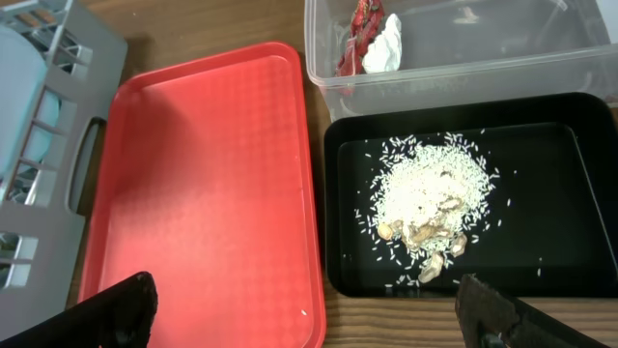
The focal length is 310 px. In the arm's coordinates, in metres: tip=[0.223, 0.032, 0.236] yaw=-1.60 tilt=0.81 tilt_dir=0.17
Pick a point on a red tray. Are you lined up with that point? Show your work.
Red tray: pixel (203, 221)
Going straight down, the gripper lands at: (354, 292)
Offset right in the picture: about -0.182 m
Offset up in the picture: about 0.081 m
Picture right, in the arm's axes = (cos(yaw), sin(yaw)) = (cos(-1.60), sin(-1.60)) = (-0.029, -1.000)
Picture up, in the arm's axes = (-sin(yaw), cos(yaw)) = (1.000, -0.029)
Move = offset right * picture right + offset up * picture up = -0.182 * (-0.029, -1.000) + 0.081 * (1.000, -0.029) = (0.086, 0.180) m
New position = tip + move = (0.223, 0.032) + (0.086, 0.180) = (0.309, 0.212) m
Distance to move = sqrt(0.086^2 + 0.180^2) = 0.199 m
Lined up (within 0.02 m)? 0.199 >= 0.02, so no
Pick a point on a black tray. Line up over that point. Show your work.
Black tray: pixel (547, 138)
Going straight down, the gripper lands at: (354, 292)
Offset right in the picture: about 0.210 m
Offset up in the picture: about 0.151 m
Picture right, in the arm's axes = (cos(yaw), sin(yaw)) = (cos(-1.60), sin(-1.60)) = (-0.029, -1.000)
Picture up, in the arm's axes = (-sin(yaw), cos(yaw)) = (1.000, -0.029)
Move = offset right * picture right + offset up * picture up = 0.210 * (-0.029, -1.000) + 0.151 * (1.000, -0.029) = (0.145, -0.214) m
New position = tip + move = (0.223, 0.032) + (0.145, -0.214) = (0.368, -0.182) m
Distance to move = sqrt(0.145^2 + (-0.214)^2) = 0.258 m
Lined up before the move (within 0.02 m)? 0.258 >= 0.02, so no
